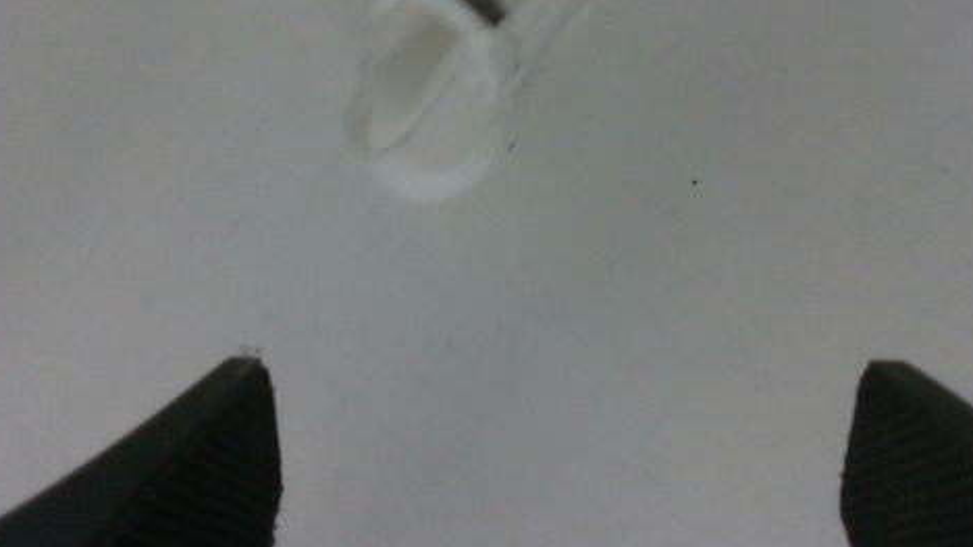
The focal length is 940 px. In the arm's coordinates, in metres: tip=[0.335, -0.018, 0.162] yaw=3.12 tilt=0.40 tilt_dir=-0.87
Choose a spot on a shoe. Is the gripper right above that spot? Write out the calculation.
Shoe: at (462, 3)
Spot straight below the gripper: (670, 279)
Gap right in the picture: about -0.046 m
Gap up in the picture: about 0.073 m
Picture right, in the arm's axes = (cos(yaw), sin(yaw)) = (cos(3.12), sin(3.12)) = (-1.000, 0.022)
Picture up, in the arm's axes = (-sin(yaw), cos(yaw)) = (-0.022, -1.000)
Move = gap right * picture right + gap up * picture up = -0.046 * (-1.000, 0.022) + 0.073 * (-0.022, -1.000) = (0.044, -0.074) m
Goal = tip + move = (0.335, -0.018) + (0.044, -0.074) = (0.379, -0.092) m
Length of the move = sqrt(0.044^2 + (-0.074)^2) = 0.086 m
Lined up (within 0.02 m)? 0.086 >= 0.02, so no
